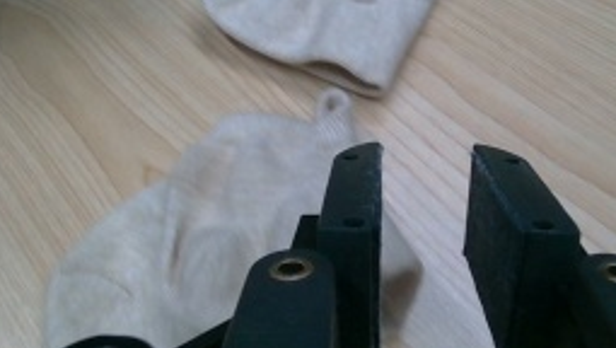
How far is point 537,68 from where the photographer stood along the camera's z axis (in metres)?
0.21

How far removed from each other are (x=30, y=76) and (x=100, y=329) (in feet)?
0.40

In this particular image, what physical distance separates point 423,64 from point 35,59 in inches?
6.40

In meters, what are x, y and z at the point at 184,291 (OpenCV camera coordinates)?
(-0.035, 0.034, 0.160)

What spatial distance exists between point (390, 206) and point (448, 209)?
0.065ft

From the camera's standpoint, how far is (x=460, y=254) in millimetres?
164

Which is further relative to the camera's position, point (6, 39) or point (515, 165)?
point (6, 39)

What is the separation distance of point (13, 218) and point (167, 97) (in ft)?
0.22

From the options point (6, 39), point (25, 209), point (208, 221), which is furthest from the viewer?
point (6, 39)

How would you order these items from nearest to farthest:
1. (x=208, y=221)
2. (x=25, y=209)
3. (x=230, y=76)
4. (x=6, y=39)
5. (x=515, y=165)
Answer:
(x=515, y=165) < (x=208, y=221) < (x=25, y=209) < (x=230, y=76) < (x=6, y=39)

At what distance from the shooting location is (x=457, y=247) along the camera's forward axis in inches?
6.54

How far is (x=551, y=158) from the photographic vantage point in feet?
0.60

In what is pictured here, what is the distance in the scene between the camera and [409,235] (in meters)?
0.17

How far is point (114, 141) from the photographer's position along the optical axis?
205 mm

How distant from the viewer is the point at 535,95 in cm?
20.3

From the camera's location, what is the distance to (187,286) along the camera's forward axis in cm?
16.1

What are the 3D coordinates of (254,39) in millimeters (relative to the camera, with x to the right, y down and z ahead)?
(-20, -54, 215)

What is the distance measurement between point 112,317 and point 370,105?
0.378 feet

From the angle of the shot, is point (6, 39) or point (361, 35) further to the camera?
point (6, 39)

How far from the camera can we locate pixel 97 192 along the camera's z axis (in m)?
0.19

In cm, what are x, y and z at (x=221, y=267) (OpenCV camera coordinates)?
(-2.5, 2.7, 15.9)

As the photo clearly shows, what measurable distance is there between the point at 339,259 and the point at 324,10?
0.16m
